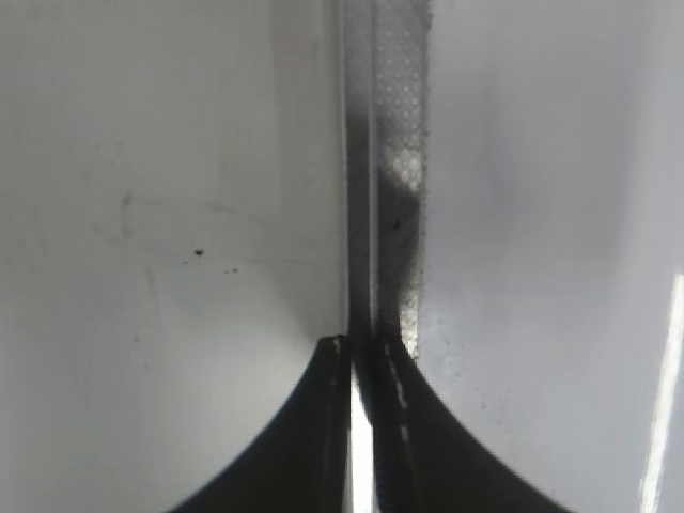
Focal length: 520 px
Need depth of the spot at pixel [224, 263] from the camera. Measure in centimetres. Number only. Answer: 12.1
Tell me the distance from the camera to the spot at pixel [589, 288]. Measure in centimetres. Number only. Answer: 12.8
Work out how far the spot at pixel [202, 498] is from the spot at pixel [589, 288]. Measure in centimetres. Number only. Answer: 10.2
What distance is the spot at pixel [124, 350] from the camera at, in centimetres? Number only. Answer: 12.9
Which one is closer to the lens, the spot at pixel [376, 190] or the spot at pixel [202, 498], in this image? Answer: spot at pixel [202, 498]
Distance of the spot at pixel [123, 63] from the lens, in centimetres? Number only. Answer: 10.8
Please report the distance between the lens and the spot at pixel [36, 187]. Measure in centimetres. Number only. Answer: 11.5
